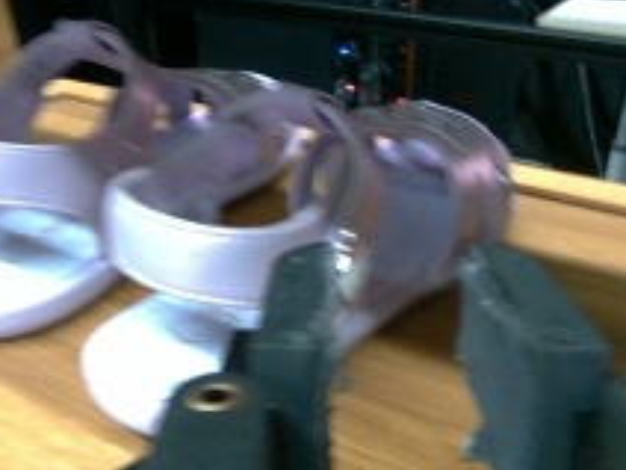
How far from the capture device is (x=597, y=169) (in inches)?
73.06

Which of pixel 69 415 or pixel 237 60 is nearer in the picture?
pixel 69 415

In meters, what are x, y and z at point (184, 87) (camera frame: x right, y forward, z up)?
(-0.048, 0.245, 0.055)

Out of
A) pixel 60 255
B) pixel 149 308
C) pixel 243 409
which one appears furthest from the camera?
pixel 60 255

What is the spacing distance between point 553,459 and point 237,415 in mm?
37

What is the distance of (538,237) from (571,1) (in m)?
1.17

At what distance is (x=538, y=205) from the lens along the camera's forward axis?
0.847 feet

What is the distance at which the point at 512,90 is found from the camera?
4.939ft

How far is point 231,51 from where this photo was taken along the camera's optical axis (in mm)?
1555

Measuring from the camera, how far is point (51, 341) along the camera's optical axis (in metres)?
0.19

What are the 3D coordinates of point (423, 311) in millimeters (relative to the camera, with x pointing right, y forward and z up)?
(35, 198, -24)

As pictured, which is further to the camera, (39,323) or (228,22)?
(228,22)

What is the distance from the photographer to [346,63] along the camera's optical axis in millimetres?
1799

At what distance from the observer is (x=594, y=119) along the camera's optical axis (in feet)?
5.87

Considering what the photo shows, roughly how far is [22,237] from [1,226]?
0.01m

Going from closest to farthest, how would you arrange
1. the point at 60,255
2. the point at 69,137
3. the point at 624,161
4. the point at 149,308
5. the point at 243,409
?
the point at 243,409 → the point at 149,308 → the point at 60,255 → the point at 69,137 → the point at 624,161

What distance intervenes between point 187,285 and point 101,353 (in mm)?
40

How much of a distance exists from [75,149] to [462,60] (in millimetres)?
1708

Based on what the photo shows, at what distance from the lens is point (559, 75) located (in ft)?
6.00

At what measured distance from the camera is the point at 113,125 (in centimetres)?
20.0

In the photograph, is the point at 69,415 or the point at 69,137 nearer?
the point at 69,415

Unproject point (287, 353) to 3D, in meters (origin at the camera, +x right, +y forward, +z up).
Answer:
(-0.003, 0.071, -0.013)

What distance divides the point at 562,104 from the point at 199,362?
191.0 centimetres
